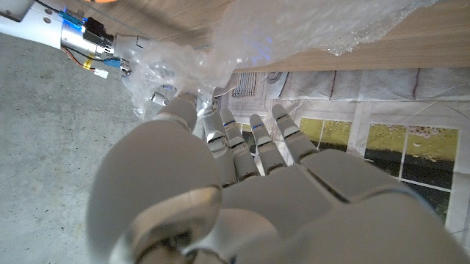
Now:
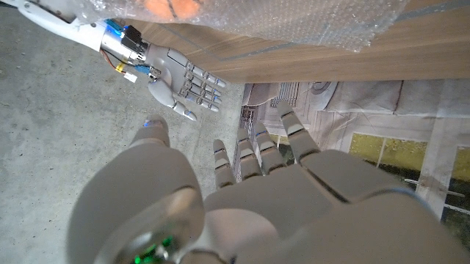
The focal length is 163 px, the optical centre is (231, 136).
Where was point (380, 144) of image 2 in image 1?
[321, 126]
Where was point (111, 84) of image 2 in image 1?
[50, 81]
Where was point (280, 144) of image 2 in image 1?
[243, 132]
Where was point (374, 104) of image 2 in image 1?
[315, 91]
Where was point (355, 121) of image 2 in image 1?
[302, 107]
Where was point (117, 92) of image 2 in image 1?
[58, 90]
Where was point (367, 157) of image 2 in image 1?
[312, 137]
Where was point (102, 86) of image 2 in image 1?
[37, 83]
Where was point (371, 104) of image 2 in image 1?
[314, 91]
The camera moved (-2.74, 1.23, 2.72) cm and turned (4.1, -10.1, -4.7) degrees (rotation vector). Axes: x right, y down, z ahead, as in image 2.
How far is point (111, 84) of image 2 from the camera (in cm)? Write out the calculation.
Match in image 1: (50, 81)
Lens distortion: small
With the camera's turn undone = (50, 81) rotated by (-4.1, 10.1, 4.7) degrees = (111, 90)
Shift in y = 90 - 84 = 6 px, too small to triangulate
Depth ≈ 64.3 cm
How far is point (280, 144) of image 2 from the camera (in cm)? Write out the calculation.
Match in image 1: (243, 132)
Lens distortion: small
With the camera's turn undone = (243, 132) rotated by (-4.1, 10.1, 4.7) degrees = (272, 146)
Shift in x = 272 - 280 = -8 px, too small to triangulate
Depth ≈ 72.4 cm
